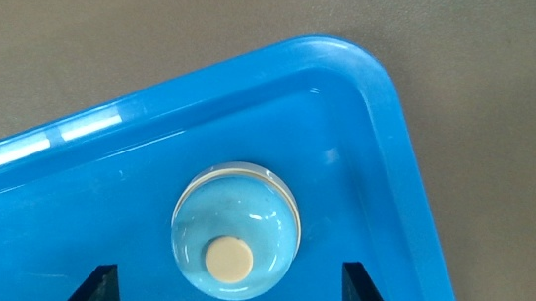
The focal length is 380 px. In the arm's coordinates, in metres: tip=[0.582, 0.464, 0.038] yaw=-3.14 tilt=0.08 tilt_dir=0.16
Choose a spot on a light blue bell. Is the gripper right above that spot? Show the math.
Light blue bell: at (236, 231)
Spot straight below the gripper: (229, 269)
Offset right in the picture ≈ 0.003 m
Offset up in the picture ≈ 0.018 m
Picture right, in the arm's axes = (cos(yaw), sin(yaw)) = (cos(-3.14), sin(-3.14)) = (-1.000, -0.002)
Picture up, in the arm's axes = (-sin(yaw), cos(yaw)) = (0.002, -1.000)
Move = offset right × picture right + offset up × picture up = 0.003 × (-1.000, -0.002) + 0.018 × (0.002, -1.000) = (-0.003, -0.018) m
Goal = tip + move = (0.582, 0.464) + (-0.003, -0.018) = (0.579, 0.446) m
Length of the move = √((-0.003)² + (-0.018)²) = 0.018 m
Lined up (within 0.02 m)? 0.018 < 0.02, so yes
